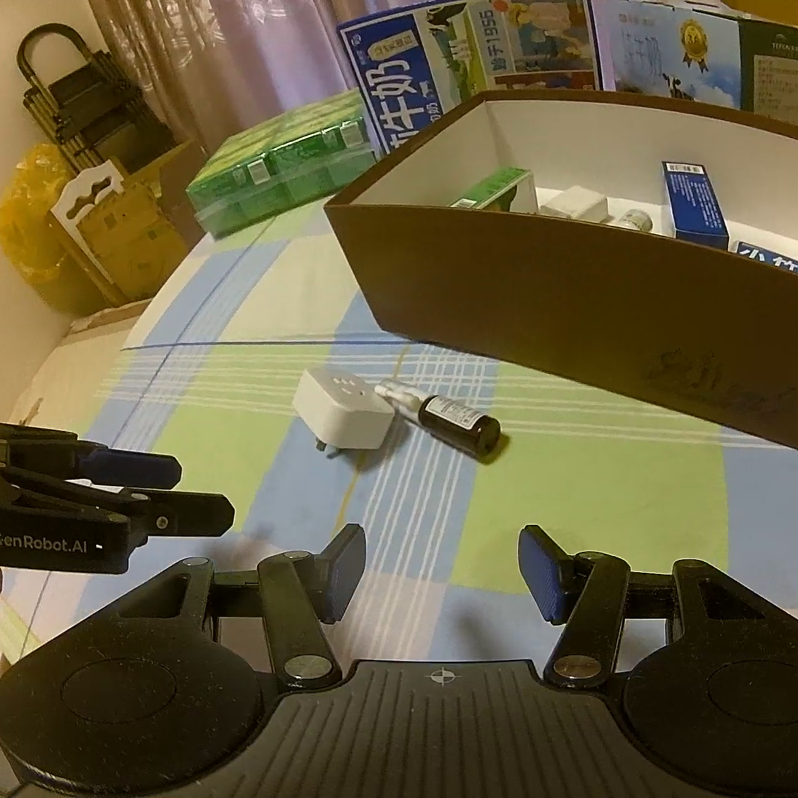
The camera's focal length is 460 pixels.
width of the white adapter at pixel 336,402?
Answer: about 65 millimetres
